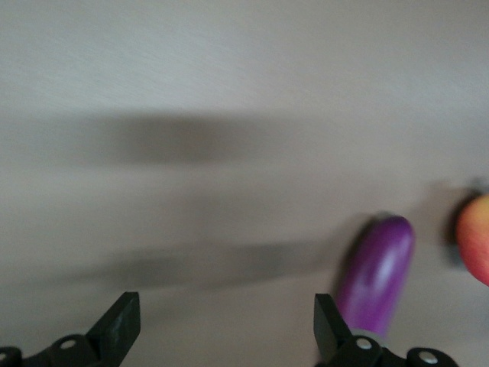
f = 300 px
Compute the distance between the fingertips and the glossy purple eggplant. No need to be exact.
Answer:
The distance separating the glossy purple eggplant from the fingertips is 104 mm.
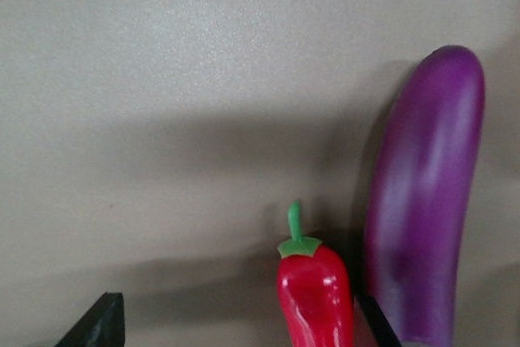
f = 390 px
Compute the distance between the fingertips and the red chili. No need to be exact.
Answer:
The distance separating the red chili from the fingertips is 32 mm.
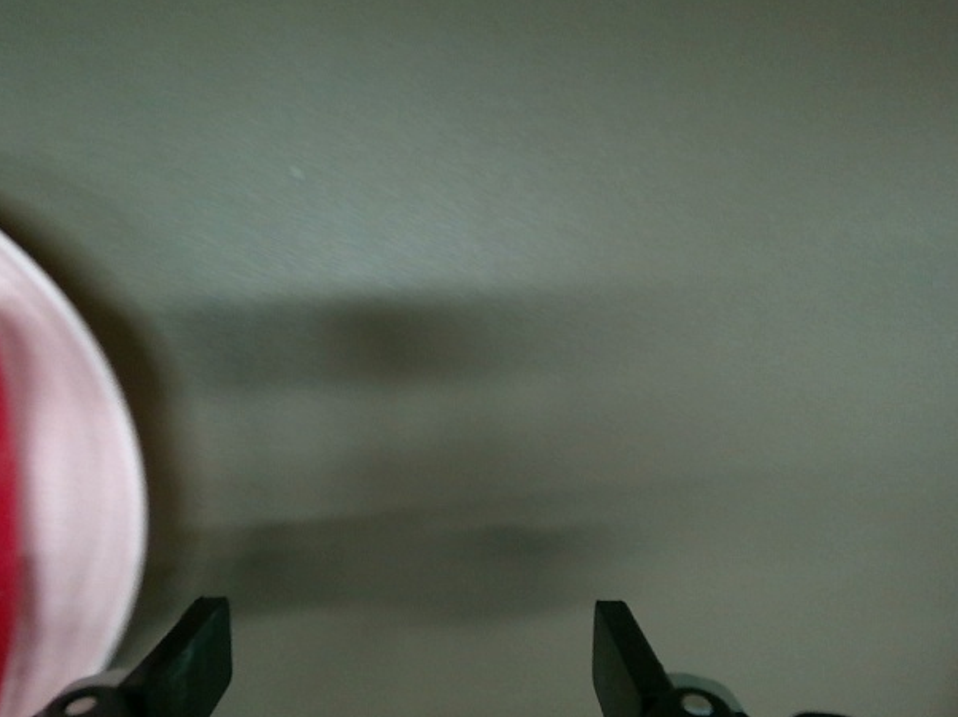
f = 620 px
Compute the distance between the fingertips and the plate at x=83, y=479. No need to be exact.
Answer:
The distance separating the plate from the fingertips is 108 mm.
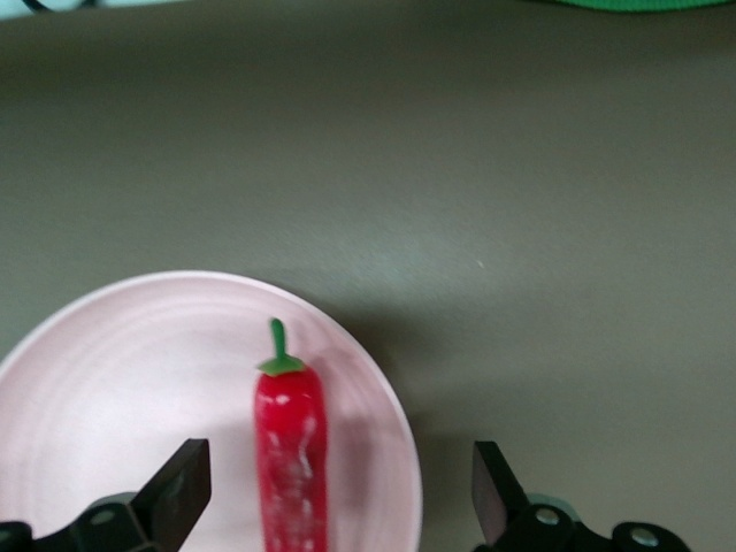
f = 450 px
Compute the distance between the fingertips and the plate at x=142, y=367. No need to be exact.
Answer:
The distance separating the plate from the fingertips is 108 mm.
